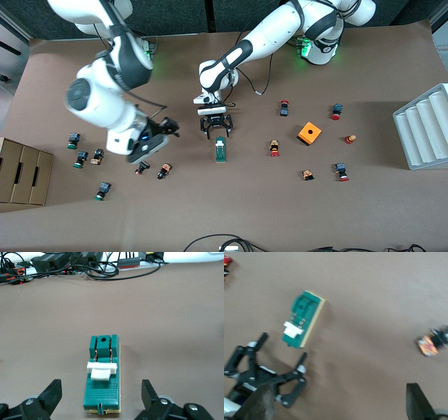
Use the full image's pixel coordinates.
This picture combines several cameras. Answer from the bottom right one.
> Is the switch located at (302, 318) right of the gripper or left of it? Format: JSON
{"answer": "left"}
